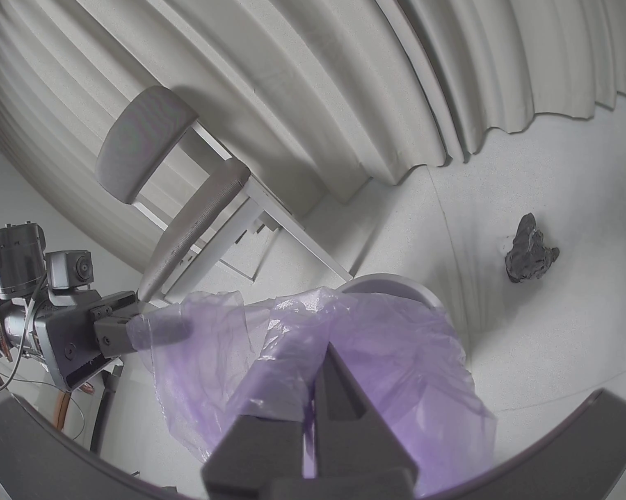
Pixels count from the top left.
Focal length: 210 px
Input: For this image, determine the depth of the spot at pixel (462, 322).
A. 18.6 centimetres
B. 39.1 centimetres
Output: B
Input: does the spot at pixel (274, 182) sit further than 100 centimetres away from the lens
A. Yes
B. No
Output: B
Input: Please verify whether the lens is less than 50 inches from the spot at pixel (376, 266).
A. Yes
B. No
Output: A
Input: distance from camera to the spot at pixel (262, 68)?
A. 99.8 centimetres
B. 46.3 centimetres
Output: B
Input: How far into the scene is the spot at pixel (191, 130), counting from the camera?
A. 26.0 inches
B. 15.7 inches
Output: A
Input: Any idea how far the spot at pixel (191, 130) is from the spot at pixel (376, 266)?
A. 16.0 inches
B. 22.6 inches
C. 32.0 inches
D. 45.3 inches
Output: C
